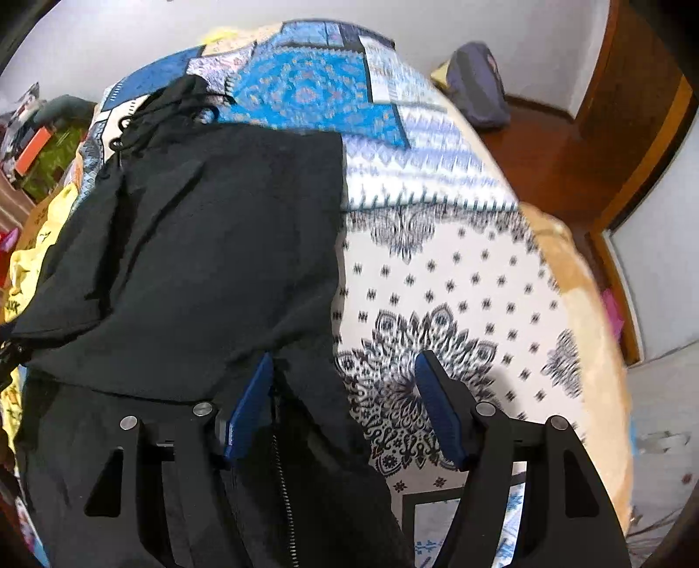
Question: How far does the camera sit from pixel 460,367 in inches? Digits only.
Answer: 5.8

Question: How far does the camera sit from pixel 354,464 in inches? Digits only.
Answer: 4.6

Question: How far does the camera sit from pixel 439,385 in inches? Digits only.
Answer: 3.4

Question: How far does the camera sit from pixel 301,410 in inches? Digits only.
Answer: 4.9

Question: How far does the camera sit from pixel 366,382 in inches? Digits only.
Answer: 6.1

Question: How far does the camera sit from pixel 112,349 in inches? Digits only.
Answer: 5.1

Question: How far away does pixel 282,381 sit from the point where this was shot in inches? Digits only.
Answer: 5.1

